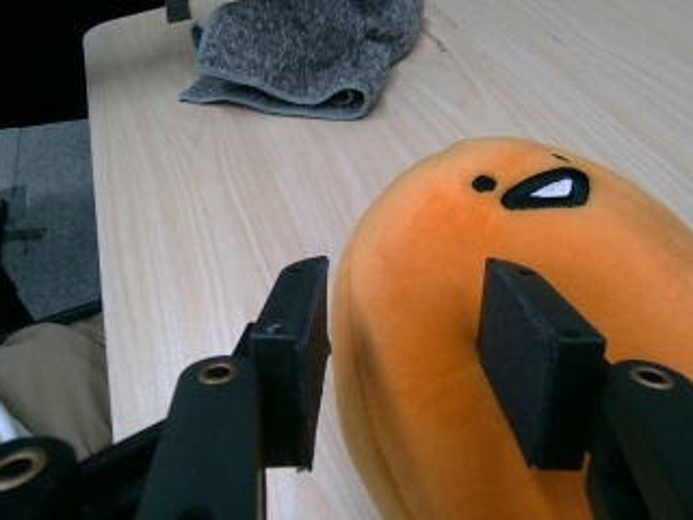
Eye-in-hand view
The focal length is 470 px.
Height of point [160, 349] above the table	0.0 cm
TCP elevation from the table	10.0 cm
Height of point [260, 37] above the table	4.1 cm
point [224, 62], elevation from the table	3.5 cm
